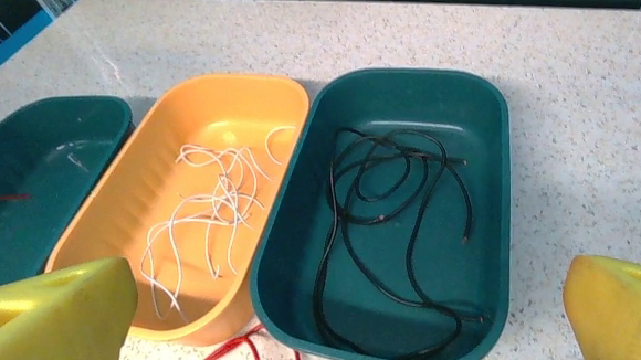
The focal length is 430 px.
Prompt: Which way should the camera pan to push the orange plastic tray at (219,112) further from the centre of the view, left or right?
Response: Right

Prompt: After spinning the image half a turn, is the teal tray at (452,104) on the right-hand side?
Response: No

